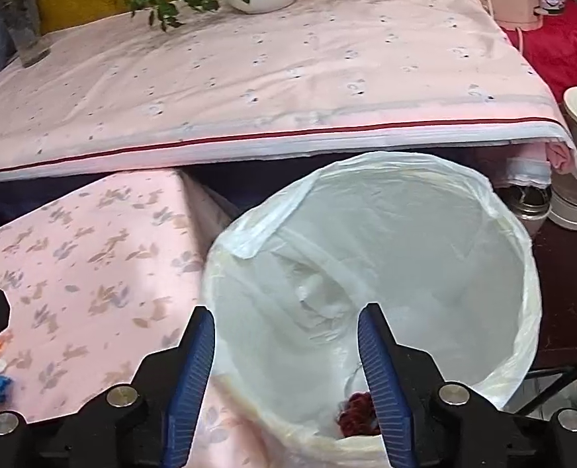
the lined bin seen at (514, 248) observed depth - 27.3cm.
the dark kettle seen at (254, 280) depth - Not in the image.
